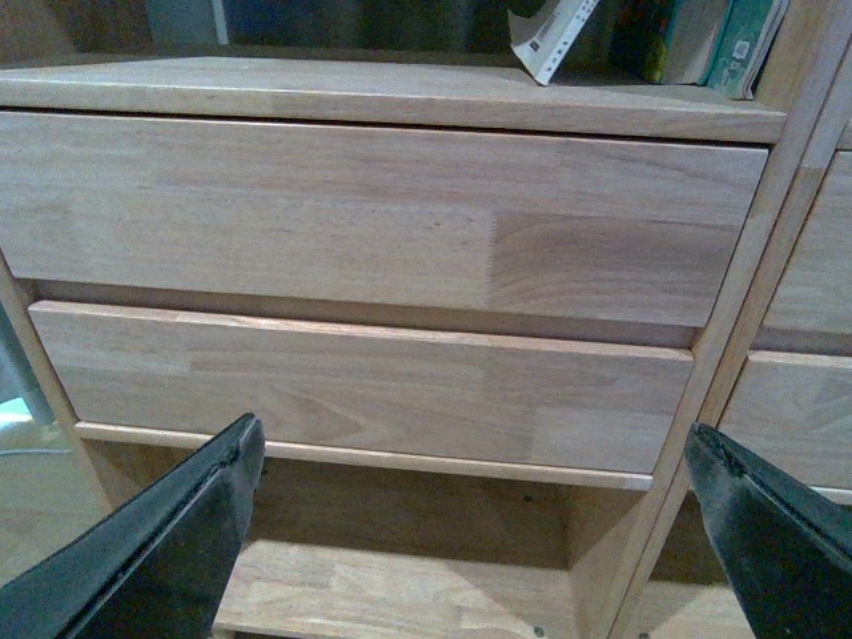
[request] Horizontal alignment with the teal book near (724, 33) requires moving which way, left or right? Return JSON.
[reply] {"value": "right"}
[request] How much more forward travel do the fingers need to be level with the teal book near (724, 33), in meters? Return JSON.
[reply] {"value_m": 0.357}
